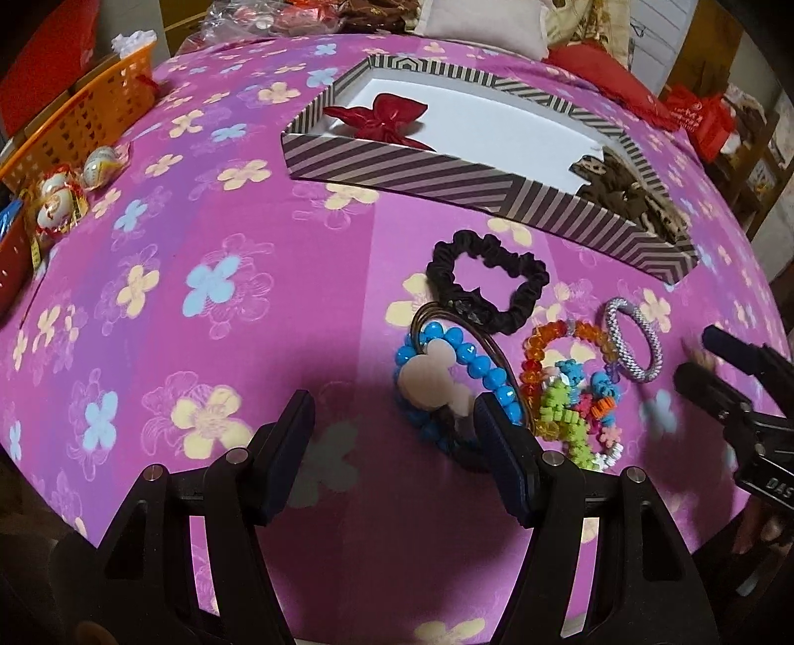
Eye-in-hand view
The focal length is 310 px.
Q1. When handing tools across in bottom-to-top image order, which of the black scrunchie or the red bow passes over last? Answer in JSON.
A1. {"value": "the red bow"}

Q2. Which way must the camera pan, right or left, for the pink flowered cloth near (x=216, y=285) to leave the frame without ever passing the middle? Answer in JSON.
A2. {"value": "right"}

